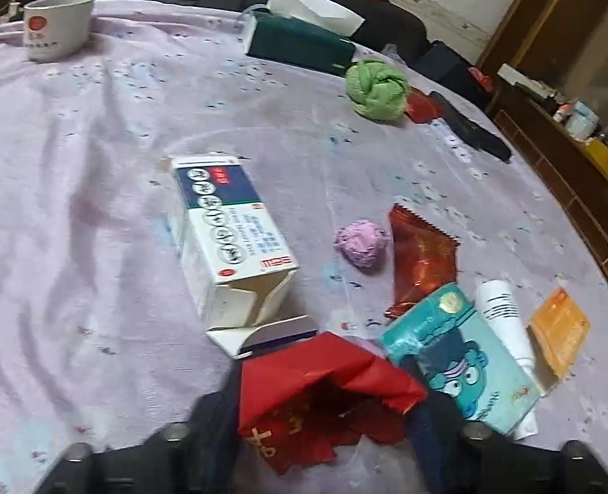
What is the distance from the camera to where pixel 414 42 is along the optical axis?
1280 millimetres

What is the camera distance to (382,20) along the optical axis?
1263 millimetres

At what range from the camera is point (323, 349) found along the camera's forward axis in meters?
0.095

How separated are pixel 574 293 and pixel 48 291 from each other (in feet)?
1.413

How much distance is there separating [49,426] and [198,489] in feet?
0.245

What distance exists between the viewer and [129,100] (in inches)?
9.61

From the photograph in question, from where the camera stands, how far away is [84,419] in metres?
0.095

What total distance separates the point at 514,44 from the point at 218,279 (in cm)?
162.7

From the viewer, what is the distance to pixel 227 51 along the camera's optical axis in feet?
1.288

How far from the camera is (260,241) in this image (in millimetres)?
138

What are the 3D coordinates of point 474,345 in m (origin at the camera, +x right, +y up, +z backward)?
(0.076, -0.043, -0.138)

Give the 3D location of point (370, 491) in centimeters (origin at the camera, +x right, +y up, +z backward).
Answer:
(2.5, -9.6, -11.2)

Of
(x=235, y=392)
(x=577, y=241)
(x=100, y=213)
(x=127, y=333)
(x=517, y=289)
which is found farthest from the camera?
(x=577, y=241)

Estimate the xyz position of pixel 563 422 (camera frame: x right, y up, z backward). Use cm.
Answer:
(17.4, -11.6, -16.5)

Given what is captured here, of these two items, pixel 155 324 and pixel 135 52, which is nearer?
pixel 155 324

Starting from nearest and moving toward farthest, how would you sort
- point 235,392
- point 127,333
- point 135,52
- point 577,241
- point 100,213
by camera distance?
point 235,392 → point 127,333 → point 100,213 → point 135,52 → point 577,241

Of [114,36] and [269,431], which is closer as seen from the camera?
[269,431]

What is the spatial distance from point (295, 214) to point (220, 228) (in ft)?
0.272

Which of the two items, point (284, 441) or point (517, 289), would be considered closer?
point (284, 441)

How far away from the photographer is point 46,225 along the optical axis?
0.466 ft

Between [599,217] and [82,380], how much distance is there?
1001 mm

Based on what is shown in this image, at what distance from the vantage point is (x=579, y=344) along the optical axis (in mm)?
191

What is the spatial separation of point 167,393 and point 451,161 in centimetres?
38.0
